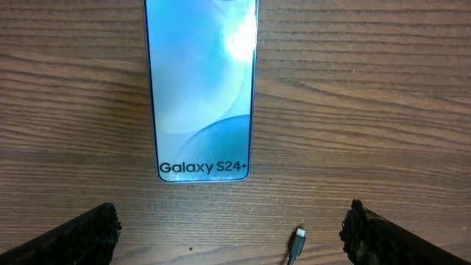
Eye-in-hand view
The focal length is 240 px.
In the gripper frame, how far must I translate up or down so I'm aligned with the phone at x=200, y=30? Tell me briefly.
Approximately 6.3 centimeters up.
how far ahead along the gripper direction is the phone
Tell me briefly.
About 10.7 centimeters, forward only.
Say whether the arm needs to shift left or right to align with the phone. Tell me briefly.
Left for the phone.
